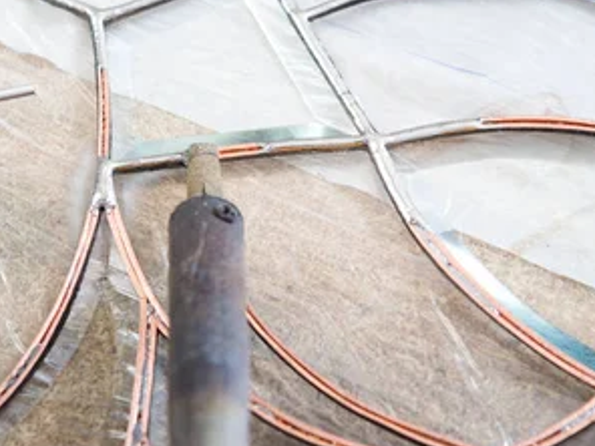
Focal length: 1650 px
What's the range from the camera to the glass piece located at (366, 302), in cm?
In this image, the depth of the glass piece located at (366, 302) is roughly 36.5cm.
